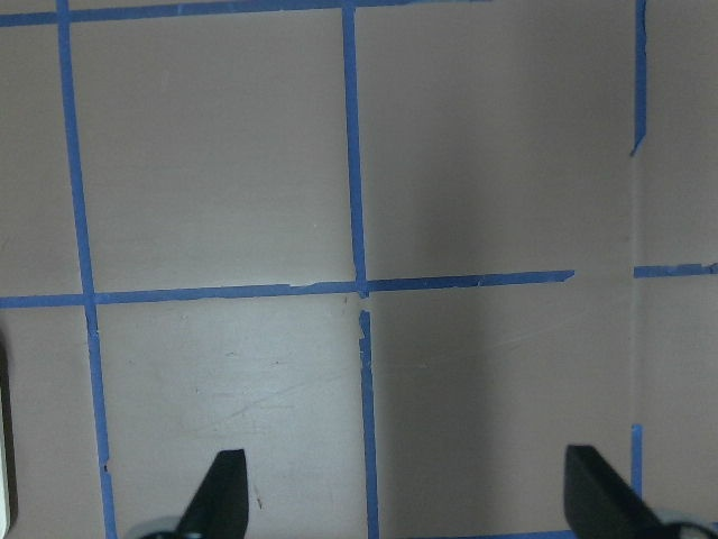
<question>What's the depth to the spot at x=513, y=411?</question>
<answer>467 millimeters</answer>
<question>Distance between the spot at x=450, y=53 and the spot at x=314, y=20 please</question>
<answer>118 millimeters</answer>
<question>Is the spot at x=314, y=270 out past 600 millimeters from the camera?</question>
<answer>no</answer>
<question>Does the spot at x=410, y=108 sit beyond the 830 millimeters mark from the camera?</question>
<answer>no</answer>
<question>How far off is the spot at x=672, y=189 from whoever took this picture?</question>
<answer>448 millimeters</answer>
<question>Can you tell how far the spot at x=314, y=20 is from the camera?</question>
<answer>437 millimeters</answer>
